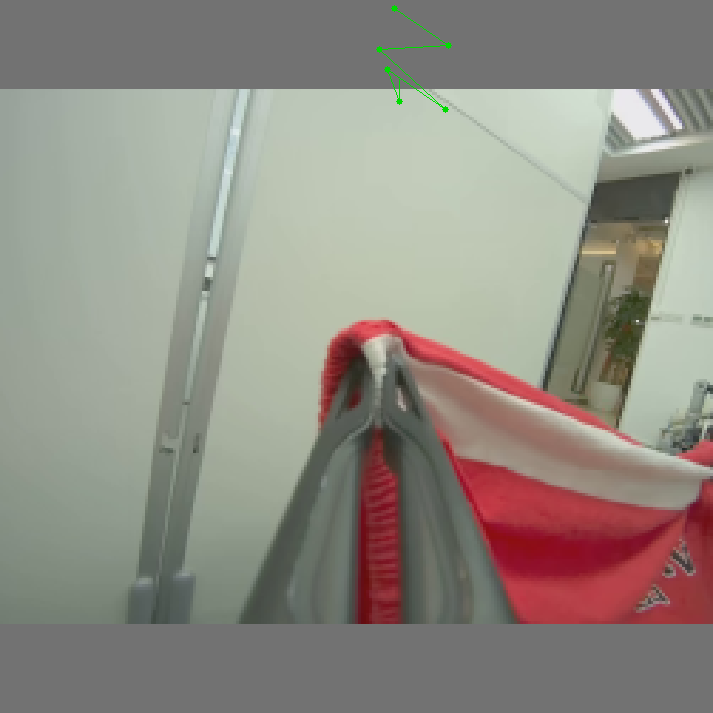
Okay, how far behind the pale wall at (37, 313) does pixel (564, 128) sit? Around 20.6in deeper.
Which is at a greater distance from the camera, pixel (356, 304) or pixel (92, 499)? It would be pixel (356, 304).
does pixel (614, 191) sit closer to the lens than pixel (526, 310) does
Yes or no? no
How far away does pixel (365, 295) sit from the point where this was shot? Somewhere near 29.8in.
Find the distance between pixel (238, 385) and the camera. Roughly 25.7in.
